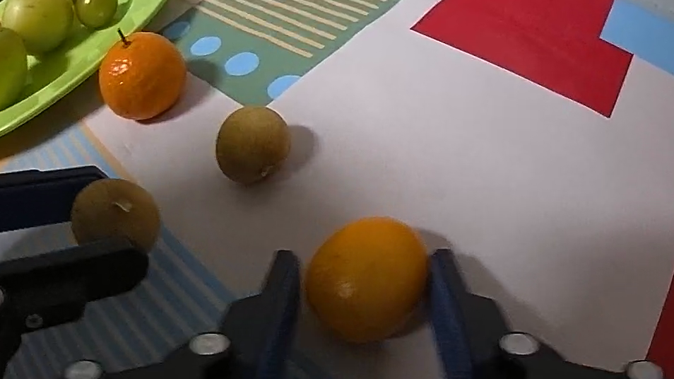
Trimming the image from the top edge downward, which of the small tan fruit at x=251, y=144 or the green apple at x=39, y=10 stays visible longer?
the small tan fruit
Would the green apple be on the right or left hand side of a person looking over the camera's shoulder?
left
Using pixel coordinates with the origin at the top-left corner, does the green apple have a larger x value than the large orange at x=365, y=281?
no
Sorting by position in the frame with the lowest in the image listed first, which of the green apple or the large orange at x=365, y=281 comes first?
the large orange
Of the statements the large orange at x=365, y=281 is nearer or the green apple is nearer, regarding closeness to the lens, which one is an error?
the green apple is nearer
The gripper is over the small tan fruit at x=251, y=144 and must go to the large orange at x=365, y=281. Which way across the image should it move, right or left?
right
